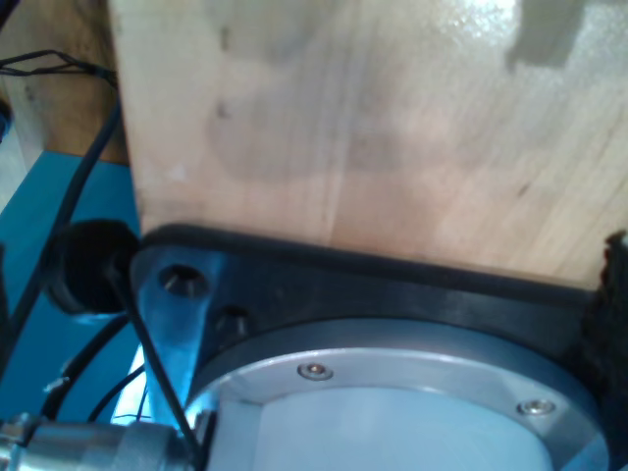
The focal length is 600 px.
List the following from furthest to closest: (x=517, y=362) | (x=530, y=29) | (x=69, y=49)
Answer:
(x=69, y=49), (x=517, y=362), (x=530, y=29)

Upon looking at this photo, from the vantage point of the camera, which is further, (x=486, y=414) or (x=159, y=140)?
(x=486, y=414)

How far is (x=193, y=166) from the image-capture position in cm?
12.4

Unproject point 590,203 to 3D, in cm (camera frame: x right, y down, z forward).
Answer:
(5.5, -0.7, 12.0)

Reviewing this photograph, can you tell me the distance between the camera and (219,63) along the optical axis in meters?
0.106

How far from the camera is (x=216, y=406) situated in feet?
0.530

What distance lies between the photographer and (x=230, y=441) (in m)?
0.155

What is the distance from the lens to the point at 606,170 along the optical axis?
0.114 m

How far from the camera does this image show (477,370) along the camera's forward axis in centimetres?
13.9

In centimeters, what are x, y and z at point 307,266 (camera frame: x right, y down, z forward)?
(-0.1, 0.6, 13.5)

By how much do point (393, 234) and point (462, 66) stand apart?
1.65 inches

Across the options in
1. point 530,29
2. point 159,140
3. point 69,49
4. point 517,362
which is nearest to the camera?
point 530,29

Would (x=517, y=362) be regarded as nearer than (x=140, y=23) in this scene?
No

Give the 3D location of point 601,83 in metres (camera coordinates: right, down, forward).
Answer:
(0.049, -0.026, 0.101)

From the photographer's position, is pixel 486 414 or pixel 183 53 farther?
pixel 486 414

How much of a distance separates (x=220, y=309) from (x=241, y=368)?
1.6 centimetres

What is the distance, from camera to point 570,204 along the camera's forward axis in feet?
0.396

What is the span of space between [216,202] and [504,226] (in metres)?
0.062

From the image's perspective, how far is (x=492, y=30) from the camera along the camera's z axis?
97 mm

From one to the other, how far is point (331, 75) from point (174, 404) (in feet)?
0.284

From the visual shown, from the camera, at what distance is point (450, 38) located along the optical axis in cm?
9.8

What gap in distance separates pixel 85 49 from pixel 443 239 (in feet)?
3.756

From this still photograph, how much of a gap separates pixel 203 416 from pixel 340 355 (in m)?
0.045
